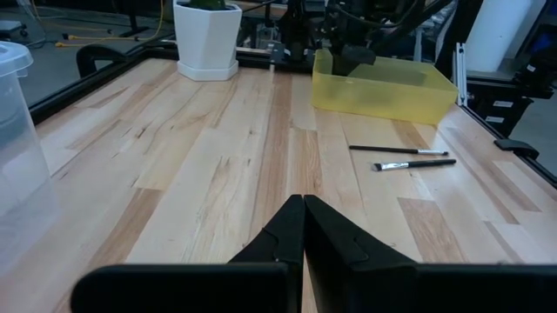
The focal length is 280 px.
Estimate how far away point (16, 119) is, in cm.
20.8
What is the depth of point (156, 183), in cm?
31.8
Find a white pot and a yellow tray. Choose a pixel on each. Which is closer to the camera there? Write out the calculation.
White pot: pixel (207, 29), depth: about 53.1 cm
Yellow tray: pixel (397, 89), depth: about 48.1 cm
Depths: 48.1 < 53.1
Closer: yellow tray
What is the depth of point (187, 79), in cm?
59.6
